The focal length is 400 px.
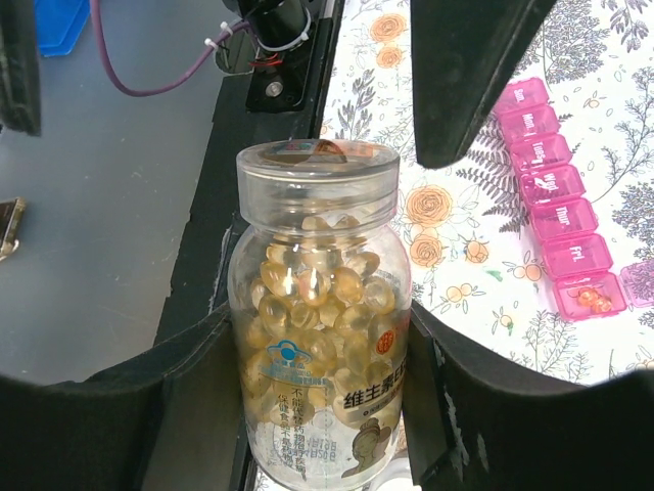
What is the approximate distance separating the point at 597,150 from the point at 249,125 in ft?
1.084

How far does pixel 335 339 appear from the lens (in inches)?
3.79

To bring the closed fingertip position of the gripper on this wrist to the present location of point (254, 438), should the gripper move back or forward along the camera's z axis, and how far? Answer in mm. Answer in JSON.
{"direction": "back", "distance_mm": 31}

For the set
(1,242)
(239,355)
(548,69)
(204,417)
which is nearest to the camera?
(204,417)

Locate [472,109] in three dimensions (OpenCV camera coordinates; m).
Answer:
(0.035, -0.034, 0.097)

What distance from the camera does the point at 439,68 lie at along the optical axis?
105 mm

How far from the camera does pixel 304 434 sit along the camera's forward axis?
10.6 cm

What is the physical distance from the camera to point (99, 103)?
53.8cm

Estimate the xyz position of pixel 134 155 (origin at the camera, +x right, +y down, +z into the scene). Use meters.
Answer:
(-0.233, -0.113, 0.482)

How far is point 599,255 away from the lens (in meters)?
0.273

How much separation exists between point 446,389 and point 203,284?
1.119 feet

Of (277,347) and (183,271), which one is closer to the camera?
(277,347)

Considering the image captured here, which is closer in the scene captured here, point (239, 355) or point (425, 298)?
point (239, 355)

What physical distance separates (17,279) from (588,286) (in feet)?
1.919

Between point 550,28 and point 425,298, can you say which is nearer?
point 425,298

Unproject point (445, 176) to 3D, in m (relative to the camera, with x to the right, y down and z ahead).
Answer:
(0.103, -0.064, 0.351)

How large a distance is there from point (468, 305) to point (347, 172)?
25.6cm

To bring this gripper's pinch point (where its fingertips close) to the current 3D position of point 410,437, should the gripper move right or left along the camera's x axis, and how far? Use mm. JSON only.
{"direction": "right", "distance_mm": 25}

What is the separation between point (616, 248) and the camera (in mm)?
291

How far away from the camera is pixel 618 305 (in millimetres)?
261

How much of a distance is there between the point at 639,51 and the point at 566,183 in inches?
5.93

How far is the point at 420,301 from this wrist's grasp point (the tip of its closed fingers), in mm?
190

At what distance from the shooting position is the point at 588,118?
0.329 metres

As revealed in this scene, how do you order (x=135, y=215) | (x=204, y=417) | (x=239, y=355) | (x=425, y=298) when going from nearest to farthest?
(x=204, y=417) < (x=239, y=355) < (x=425, y=298) < (x=135, y=215)

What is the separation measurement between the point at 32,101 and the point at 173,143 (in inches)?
17.14

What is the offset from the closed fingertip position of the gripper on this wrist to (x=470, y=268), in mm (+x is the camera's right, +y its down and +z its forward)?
(115, -4, 169)

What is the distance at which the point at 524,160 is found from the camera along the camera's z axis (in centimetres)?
31.1
